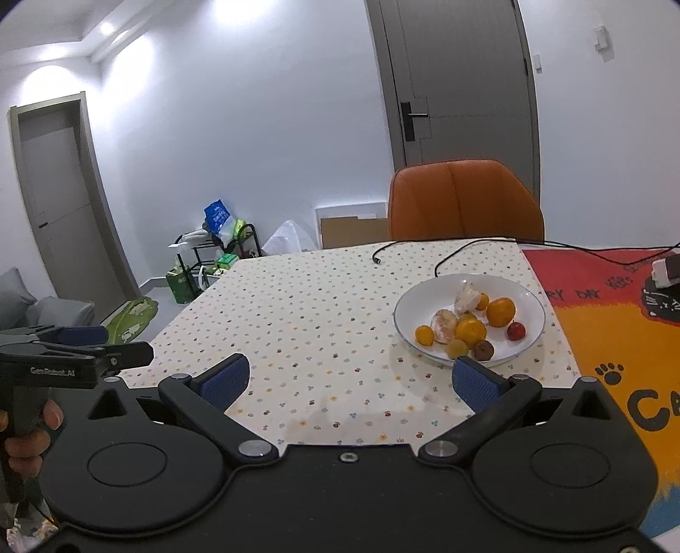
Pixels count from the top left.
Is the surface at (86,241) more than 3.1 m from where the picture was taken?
No

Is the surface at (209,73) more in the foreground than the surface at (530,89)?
No

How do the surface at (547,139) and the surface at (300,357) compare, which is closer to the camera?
The surface at (300,357)

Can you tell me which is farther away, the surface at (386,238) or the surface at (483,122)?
The surface at (386,238)

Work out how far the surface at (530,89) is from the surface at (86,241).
3.41 m

